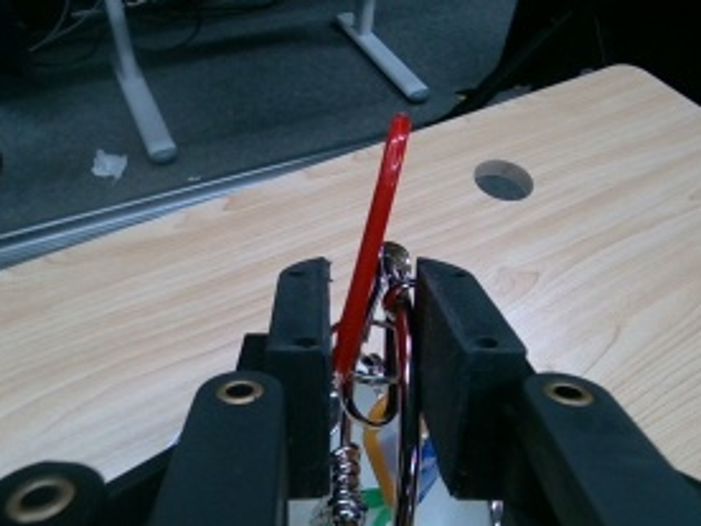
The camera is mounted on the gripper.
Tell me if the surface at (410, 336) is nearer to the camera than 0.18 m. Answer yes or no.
Yes
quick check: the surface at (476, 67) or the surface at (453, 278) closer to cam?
The surface at (453, 278)
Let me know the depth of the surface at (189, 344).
About 0.3 m
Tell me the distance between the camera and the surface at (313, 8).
About 1.9 m
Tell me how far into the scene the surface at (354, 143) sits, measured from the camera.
About 1.5 m
